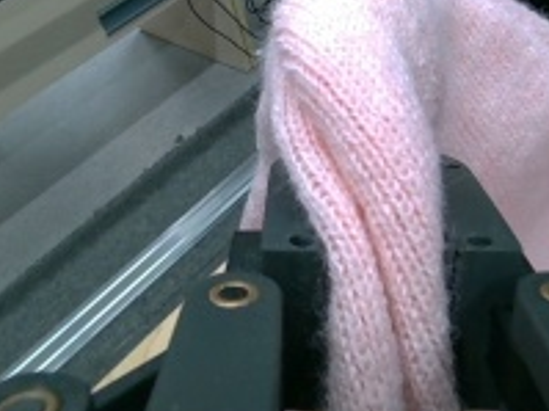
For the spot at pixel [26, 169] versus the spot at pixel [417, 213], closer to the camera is the spot at pixel [417, 213].
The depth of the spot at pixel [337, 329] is 8.1 centimetres.
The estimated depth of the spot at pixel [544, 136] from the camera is 14.3 centimetres.
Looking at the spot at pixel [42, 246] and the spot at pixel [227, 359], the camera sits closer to the spot at pixel [227, 359].
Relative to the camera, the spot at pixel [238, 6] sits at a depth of 170.7 centimetres.
